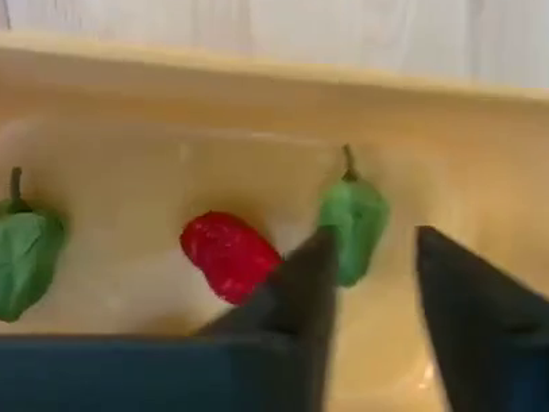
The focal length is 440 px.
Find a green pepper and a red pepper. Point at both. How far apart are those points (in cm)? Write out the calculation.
Green pepper: pixel (12, 237), depth: about 13.9 cm
Red pepper: pixel (225, 249), depth: about 15.6 cm
Difference in the image plane: about 6.5 cm
Depth difference = 15.6 - 13.9 = 1.7 cm
Straight-line distance = sqrt(difference in the image plane^2 + depth difference^2) = sqrt(6.5^2 + 1.7^2) = 6.7 cm
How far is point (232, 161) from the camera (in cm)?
16.3
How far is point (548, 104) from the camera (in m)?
0.10
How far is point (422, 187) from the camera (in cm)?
18.1
